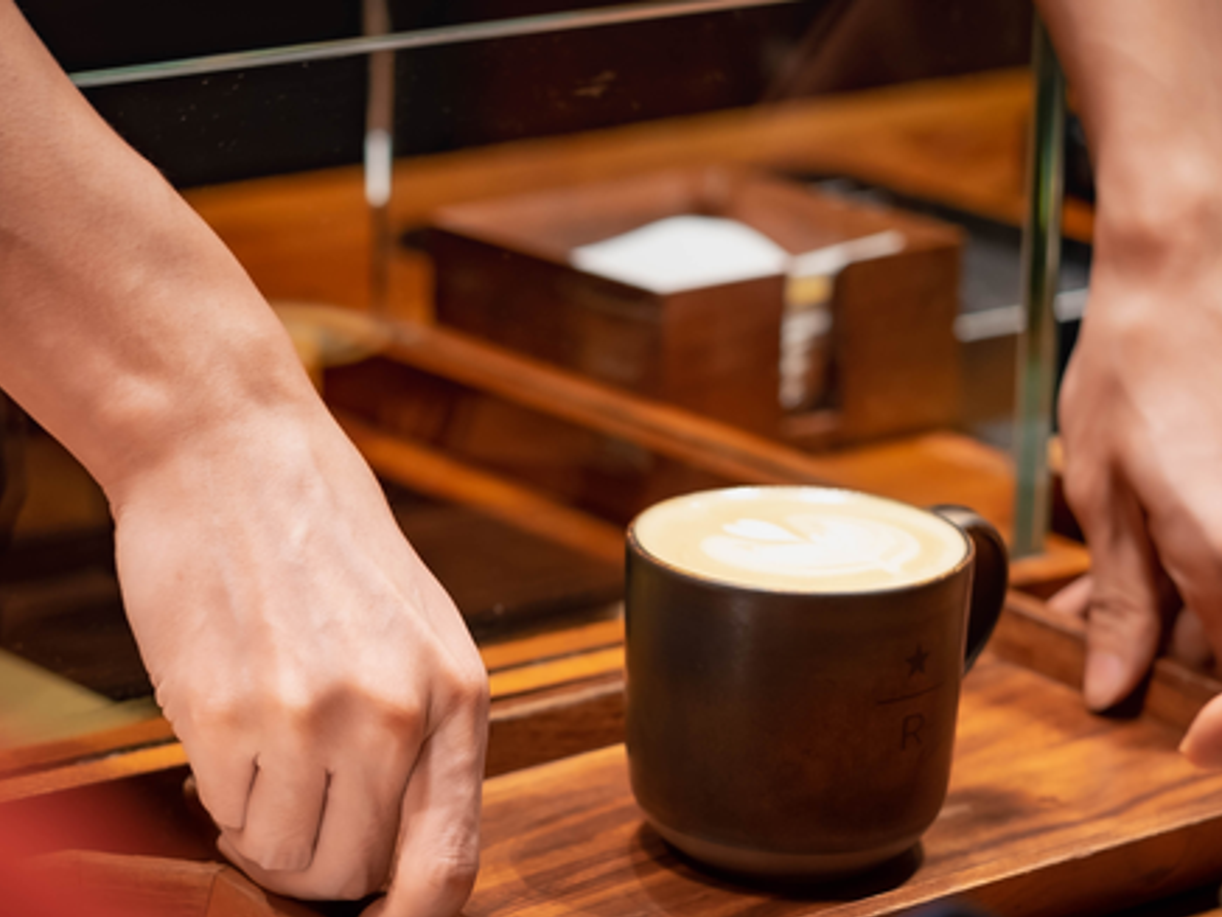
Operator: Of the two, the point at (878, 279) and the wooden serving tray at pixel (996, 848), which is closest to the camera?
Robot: wooden serving tray at pixel (996, 848)
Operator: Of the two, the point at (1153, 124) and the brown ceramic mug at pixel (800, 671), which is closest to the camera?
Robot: brown ceramic mug at pixel (800, 671)
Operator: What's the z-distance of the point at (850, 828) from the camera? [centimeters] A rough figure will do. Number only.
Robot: 79
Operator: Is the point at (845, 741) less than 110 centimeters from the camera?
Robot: yes
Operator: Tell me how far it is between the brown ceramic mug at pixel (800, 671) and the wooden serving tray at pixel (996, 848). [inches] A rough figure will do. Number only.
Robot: 4
